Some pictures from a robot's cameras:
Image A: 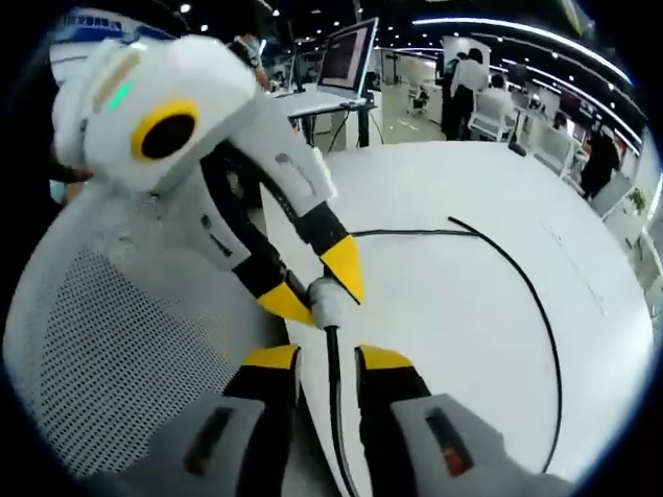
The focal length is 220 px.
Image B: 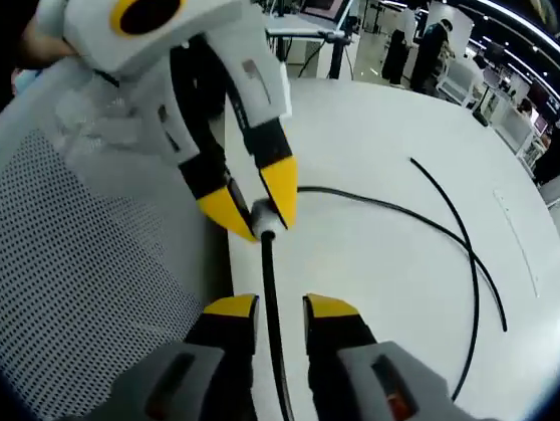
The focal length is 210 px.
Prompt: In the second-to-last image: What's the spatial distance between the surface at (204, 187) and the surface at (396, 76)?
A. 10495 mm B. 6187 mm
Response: B.

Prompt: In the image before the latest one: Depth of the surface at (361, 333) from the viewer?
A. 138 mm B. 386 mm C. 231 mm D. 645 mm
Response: C.

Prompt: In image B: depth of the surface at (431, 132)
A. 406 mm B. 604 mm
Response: A.

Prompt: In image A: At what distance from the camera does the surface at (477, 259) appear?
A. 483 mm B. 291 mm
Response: B.

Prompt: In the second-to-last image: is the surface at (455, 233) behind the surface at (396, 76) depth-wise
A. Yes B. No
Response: B.

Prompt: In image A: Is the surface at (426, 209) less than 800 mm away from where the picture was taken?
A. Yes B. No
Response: A.

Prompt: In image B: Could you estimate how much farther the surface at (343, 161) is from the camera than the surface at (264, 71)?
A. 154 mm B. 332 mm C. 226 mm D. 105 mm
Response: C.

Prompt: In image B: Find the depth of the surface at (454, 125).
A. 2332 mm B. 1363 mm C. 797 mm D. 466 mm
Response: D.

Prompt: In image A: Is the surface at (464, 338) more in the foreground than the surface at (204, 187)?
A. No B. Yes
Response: A.

